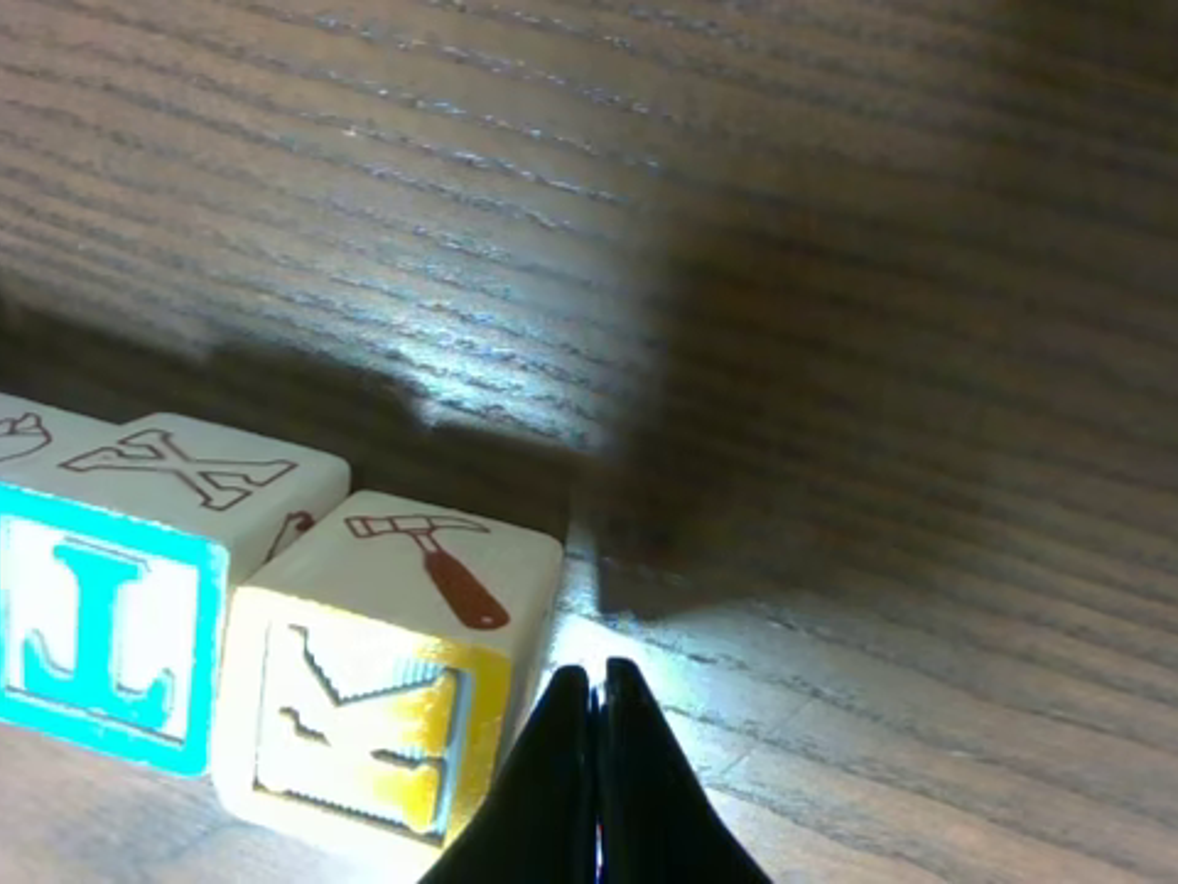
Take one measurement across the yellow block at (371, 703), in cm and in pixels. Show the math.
Physical size ≈ 3.7 cm
Endpoints: (345, 818), (418, 502)
Size in the image = sqrt((418 - 345)^2 + (818 - 502)^2) = 324 px
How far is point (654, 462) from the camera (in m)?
0.100
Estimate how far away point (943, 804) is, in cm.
10.7
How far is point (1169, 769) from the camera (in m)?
0.101
